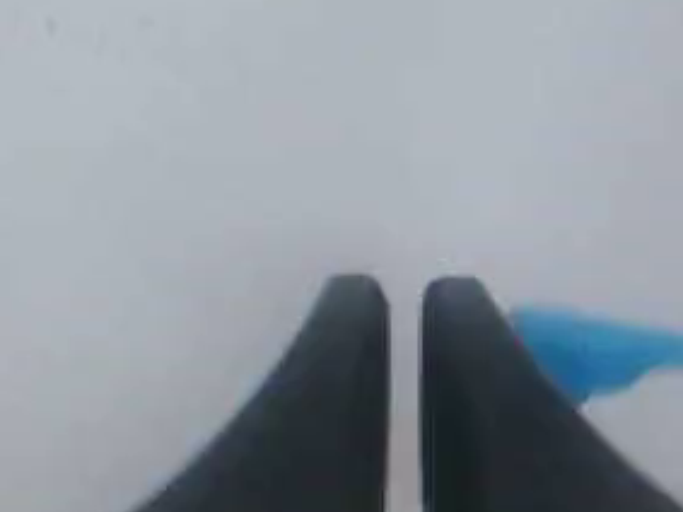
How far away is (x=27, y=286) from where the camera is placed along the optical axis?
0.577 meters

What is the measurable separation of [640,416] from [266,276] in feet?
0.882

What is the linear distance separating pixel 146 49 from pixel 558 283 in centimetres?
27.9

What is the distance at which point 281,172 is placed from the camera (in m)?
0.607

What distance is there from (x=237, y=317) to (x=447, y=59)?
17.3cm

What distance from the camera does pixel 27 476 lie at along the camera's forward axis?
60.7cm

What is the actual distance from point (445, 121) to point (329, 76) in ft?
0.239

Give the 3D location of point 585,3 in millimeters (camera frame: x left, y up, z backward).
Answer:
(-135, 139, -641)

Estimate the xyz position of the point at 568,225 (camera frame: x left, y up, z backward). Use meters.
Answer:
(-0.131, 0.017, -0.683)

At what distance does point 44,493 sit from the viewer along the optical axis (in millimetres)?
613

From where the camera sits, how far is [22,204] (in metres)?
0.565

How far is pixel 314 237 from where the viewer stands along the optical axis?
0.626 m

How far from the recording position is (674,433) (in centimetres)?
75.8

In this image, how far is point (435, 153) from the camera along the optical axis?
0.638 m

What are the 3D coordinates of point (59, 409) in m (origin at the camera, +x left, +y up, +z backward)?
(0.136, -0.072, -0.603)

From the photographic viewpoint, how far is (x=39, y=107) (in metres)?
0.554

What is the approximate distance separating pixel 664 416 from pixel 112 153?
388 millimetres

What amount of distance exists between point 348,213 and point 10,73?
18.6 centimetres
